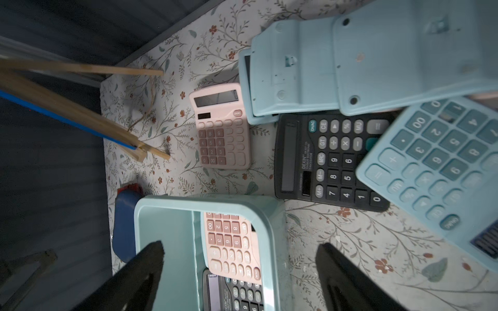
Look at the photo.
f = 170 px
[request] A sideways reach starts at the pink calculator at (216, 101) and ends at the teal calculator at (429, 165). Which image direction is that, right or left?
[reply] Right.
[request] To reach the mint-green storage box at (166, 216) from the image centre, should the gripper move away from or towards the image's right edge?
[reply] Away from.
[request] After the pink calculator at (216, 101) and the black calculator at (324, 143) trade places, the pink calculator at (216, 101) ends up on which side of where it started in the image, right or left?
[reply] Right.
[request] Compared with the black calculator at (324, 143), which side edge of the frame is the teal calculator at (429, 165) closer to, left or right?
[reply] Right.
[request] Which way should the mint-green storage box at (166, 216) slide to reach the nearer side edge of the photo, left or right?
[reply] Left.
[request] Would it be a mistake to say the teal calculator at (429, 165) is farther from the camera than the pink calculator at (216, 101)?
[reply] Yes.
